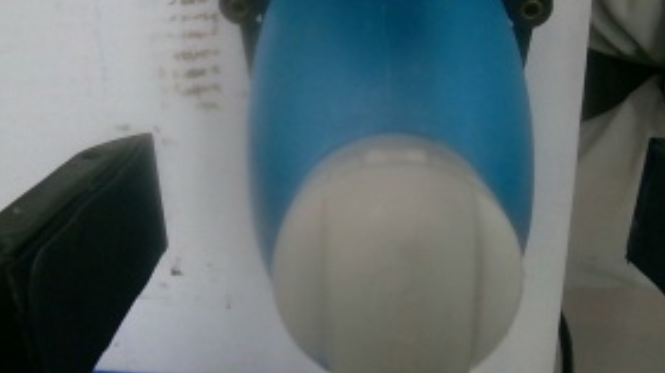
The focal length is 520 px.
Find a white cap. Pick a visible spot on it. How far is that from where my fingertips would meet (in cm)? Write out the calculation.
Where the fingertips would meet: at (388, 172), depth ~ 11.4 cm
White cap: at (397, 262), depth ~ 6.0 cm
Forward = object depth - fingertip depth = 6.0 - 11.4 = -5.4 cm
Right of the fingertips ~ -0.3 cm
Down from the fingertips ~ 0.7 cm
Total distance = sqrt(forward**2 + right**2 + down**2) = sqrt((-5.4)**2 + (-0.3)**2 + 0.7**2) = 5.5 cm
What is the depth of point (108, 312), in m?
0.077
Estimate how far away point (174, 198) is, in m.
0.340
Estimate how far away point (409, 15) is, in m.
0.080
